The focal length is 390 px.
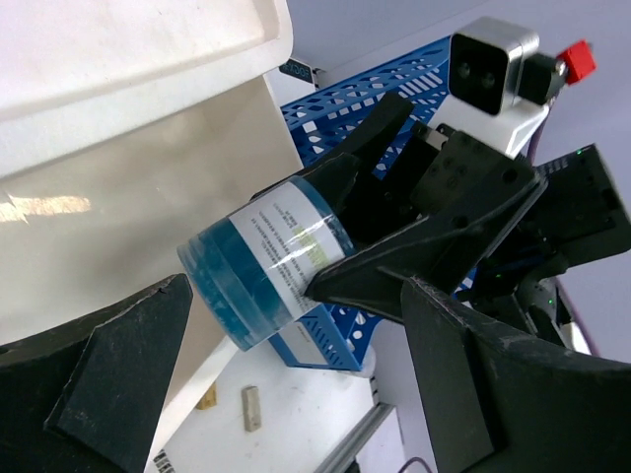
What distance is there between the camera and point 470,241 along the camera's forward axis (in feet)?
0.646

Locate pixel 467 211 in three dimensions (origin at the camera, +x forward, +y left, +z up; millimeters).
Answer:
(187, -77, 14)

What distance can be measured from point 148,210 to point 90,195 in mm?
39

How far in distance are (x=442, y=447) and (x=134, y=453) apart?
8.5 cm

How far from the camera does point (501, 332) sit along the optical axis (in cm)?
9.0

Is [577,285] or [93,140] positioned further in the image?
[577,285]

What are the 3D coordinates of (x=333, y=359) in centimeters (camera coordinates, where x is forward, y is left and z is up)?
(52.5, -3.5, -16.1)

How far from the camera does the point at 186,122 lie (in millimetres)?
288

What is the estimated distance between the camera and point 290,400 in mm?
585

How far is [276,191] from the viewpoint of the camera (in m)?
0.190

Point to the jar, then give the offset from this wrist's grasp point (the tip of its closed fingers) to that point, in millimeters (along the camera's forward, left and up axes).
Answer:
(266, 261), offset (21, 13, 7)

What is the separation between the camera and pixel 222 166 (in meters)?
0.315

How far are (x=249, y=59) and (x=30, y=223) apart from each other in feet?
0.479

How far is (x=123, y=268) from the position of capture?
238 mm

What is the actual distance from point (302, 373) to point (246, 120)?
0.449 meters

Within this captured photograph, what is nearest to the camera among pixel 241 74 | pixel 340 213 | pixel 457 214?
pixel 457 214

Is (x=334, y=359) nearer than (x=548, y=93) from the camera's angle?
No

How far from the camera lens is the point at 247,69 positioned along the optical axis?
21.7 cm
